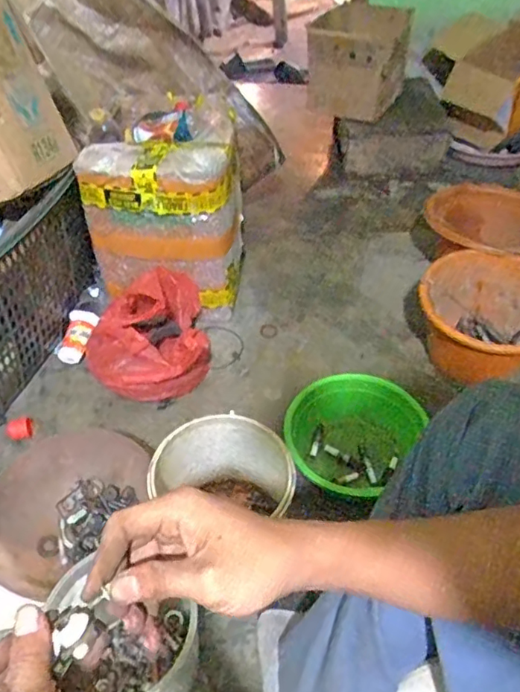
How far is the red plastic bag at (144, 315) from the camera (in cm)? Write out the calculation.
Edges: (153, 268), (153, 401)
Real span ≈ 24.7 cm
Apparent span = 401 − 268 = 133 px
Focal length ≈ 550 px
Distance from the camera = focal length × real span ÷ apparent span = 550 × 24.7 ÷ 133 = 102.1 cm
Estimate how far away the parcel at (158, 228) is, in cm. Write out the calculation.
Edges: (205, 143), (205, 317)
Real span ≈ 33.6 cm
Apparent span = 317 − 143 = 174 px
Distance from the camera = focal length × real span ÷ apparent span = 550 × 33.6 ÷ 174 = 106.2 cm
